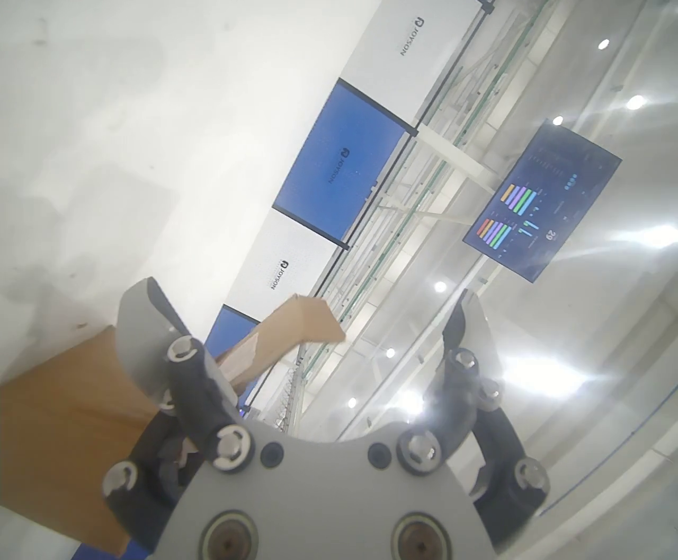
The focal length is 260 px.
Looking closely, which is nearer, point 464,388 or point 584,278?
point 464,388

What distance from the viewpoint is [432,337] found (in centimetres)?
438.3

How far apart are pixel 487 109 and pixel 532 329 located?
10.840ft

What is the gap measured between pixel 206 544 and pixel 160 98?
0.16m

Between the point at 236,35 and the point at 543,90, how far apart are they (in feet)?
17.21

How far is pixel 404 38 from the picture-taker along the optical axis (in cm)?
258.2

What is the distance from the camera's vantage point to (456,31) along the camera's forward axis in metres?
2.53

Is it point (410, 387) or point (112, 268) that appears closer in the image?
point (112, 268)

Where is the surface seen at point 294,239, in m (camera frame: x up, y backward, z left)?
(0.473, -2.986, 0.403)

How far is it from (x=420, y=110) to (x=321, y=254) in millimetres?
2076

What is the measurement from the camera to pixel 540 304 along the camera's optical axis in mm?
3630

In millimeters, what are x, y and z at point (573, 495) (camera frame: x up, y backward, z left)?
(-2828, -2929, -3210)

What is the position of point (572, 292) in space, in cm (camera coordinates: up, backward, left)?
(-18.7, -340.9, -344.5)

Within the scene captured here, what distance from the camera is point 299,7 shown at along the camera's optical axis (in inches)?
6.88

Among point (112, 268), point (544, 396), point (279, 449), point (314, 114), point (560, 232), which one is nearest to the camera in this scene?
point (279, 449)

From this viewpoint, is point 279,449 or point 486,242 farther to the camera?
point 486,242

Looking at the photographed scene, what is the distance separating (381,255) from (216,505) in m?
5.54

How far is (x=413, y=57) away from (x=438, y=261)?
306.7 centimetres

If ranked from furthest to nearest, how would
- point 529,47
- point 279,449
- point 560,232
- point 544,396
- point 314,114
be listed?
point 544,396 → point 529,47 → point 560,232 → point 314,114 → point 279,449

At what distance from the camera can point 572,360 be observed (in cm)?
354.7

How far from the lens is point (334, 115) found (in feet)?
8.74

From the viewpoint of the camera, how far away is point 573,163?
261.3 cm

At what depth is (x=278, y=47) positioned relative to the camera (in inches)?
7.16
